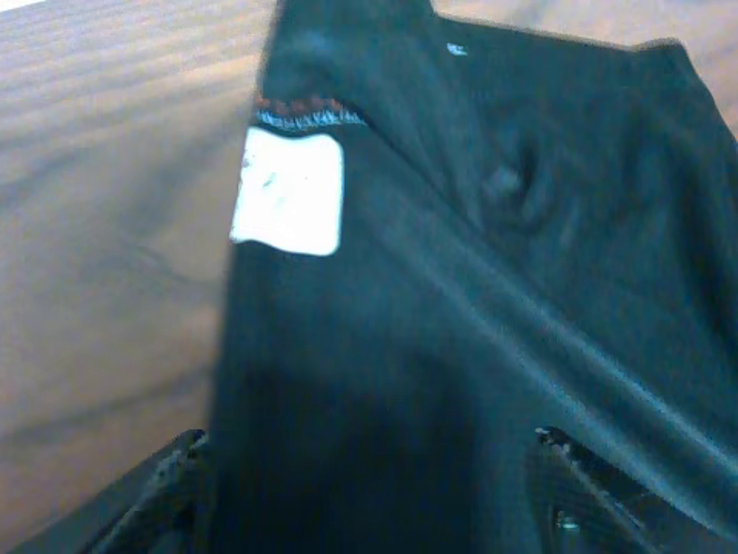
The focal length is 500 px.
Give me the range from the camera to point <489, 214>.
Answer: Looks like 142 mm.
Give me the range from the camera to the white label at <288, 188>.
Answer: Looks like 136 mm.
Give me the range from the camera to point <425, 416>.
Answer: Looks like 115 mm.
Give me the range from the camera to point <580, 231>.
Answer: Looks like 146 mm.
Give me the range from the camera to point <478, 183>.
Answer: Looks like 146 mm.
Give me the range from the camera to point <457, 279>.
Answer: Looks like 129 mm.
